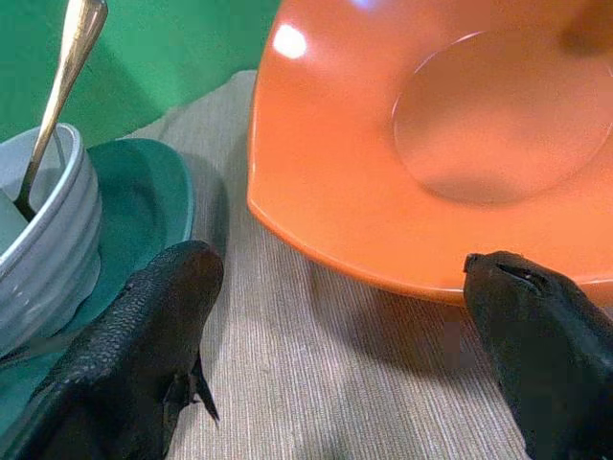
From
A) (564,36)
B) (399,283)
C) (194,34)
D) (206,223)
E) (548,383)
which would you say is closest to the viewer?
(548,383)

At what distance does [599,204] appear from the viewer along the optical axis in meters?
0.123

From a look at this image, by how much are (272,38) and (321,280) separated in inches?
4.58

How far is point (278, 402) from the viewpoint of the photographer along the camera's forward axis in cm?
14.3

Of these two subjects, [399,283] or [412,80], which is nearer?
[399,283]

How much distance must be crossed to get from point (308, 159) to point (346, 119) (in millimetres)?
37

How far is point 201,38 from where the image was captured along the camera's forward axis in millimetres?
288

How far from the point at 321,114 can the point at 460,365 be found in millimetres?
122

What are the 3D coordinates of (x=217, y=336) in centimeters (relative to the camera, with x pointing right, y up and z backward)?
(-4.0, -4.7, -17.1)

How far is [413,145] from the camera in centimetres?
18.3

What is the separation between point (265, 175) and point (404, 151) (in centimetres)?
7.2

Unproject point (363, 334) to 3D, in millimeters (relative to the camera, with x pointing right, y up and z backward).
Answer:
(21, -39, -145)

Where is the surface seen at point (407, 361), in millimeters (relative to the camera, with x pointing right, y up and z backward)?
(34, -45, -133)

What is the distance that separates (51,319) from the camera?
0.568 ft

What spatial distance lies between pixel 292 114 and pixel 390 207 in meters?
0.064

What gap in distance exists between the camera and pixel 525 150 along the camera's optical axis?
0.156 metres

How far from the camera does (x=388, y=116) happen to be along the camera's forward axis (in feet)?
0.638

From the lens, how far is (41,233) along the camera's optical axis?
0.493ft

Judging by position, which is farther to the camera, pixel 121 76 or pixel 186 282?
pixel 121 76

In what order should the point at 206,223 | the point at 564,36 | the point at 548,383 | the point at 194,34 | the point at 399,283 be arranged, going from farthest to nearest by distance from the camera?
the point at 194,34 → the point at 206,223 → the point at 564,36 → the point at 399,283 → the point at 548,383

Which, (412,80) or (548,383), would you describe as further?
(412,80)

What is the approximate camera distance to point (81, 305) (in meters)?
0.193

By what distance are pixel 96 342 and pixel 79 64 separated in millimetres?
202
